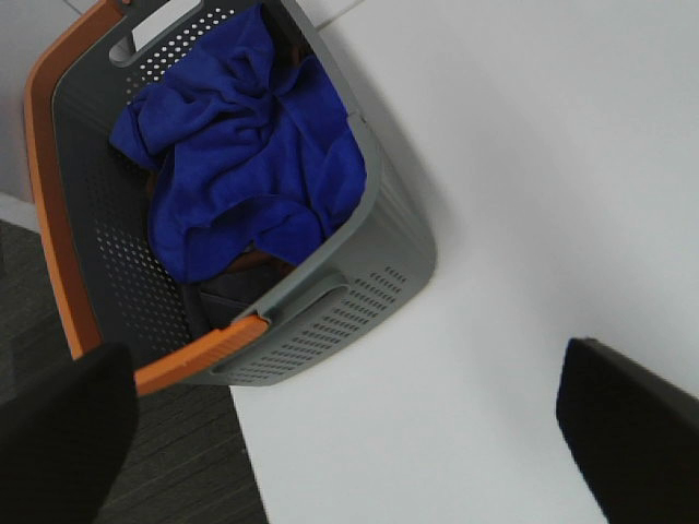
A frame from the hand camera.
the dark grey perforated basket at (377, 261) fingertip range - 10.5 inches
